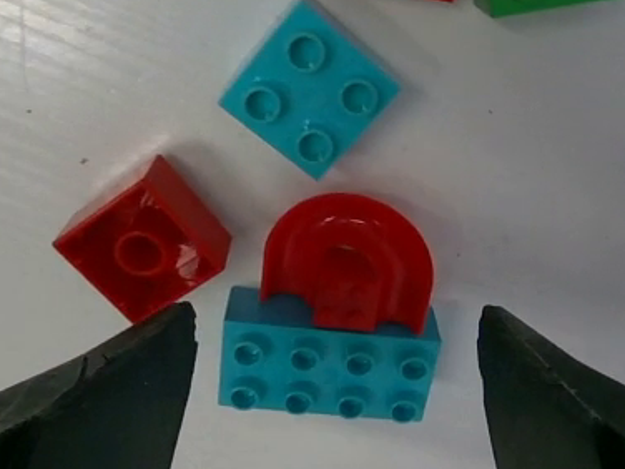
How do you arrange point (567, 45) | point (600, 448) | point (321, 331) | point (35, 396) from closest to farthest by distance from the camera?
point (600, 448), point (35, 396), point (567, 45), point (321, 331)

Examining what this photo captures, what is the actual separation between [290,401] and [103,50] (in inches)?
4.37

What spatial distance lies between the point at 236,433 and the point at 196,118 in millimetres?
114

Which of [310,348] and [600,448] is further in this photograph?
[310,348]

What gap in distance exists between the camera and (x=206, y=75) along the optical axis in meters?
0.172

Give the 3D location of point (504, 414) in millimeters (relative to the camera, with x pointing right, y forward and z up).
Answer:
(36, 118, -33)

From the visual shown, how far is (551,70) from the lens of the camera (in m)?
0.170

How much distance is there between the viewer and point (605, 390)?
0.299ft

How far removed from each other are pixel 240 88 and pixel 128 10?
1.47 inches

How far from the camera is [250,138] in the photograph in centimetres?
18.0

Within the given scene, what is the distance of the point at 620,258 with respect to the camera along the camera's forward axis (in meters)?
0.196

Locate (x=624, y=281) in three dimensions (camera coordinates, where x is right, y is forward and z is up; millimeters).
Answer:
(99, 200, -15)

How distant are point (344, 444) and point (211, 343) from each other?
0.208 ft

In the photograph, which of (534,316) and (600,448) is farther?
(534,316)

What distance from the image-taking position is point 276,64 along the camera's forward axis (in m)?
0.152

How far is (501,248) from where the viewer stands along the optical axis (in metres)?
0.195

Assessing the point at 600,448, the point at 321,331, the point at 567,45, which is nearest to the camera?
the point at 600,448

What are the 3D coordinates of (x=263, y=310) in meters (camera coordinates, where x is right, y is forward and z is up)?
(-0.014, 0.193, -0.022)

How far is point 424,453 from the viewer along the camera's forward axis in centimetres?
23.5

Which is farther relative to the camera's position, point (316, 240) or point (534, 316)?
point (534, 316)

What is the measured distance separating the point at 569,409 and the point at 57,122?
149 mm

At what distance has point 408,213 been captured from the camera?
19.0cm

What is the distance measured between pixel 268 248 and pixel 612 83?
4.12 inches
